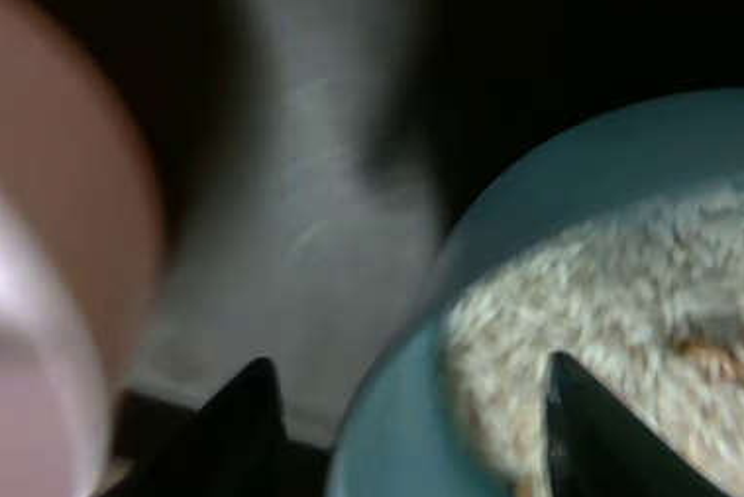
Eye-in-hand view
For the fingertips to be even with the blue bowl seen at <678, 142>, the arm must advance 0.8 cm.
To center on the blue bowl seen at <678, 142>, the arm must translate right.
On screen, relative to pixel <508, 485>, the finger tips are higher.
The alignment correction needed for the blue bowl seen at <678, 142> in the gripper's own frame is 3.7 cm right and 4.0 cm up.
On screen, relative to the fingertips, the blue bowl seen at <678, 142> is higher.
